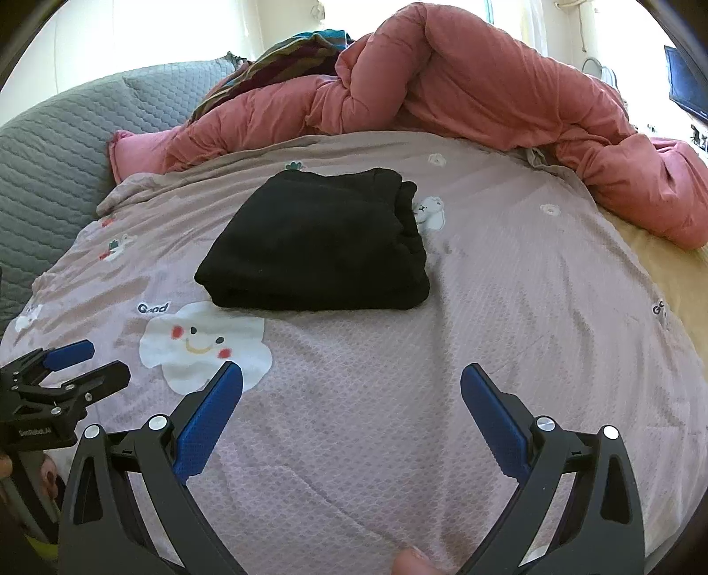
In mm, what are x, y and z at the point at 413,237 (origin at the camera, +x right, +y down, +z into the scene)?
(51, -45, 221)

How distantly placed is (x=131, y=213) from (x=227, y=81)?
0.507 meters

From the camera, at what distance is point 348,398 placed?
0.520ft

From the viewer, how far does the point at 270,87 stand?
0.548 metres

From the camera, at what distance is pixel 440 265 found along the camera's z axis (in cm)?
24.9

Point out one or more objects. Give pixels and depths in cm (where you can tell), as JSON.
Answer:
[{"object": "rumpled salmon-pink duvet", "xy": [487, 89], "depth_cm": 36.6}, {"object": "grey quilted headboard", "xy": [53, 146]}]

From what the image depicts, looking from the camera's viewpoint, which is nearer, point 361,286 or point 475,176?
point 361,286

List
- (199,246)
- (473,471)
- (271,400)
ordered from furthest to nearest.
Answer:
(199,246) > (271,400) > (473,471)

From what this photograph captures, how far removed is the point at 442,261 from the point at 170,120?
4.442 feet

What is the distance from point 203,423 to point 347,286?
0.492ft

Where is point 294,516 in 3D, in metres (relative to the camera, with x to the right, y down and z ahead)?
(-0.030, 0.121, 0.106)

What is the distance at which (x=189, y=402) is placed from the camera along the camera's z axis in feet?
0.250

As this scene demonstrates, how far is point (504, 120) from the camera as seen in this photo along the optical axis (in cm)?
41.5

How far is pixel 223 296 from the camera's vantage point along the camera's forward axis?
0.737ft

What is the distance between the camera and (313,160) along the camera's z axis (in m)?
0.527

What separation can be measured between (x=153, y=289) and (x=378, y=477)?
0.313 metres

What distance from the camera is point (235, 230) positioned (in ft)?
0.749

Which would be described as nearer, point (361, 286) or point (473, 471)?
point (473, 471)
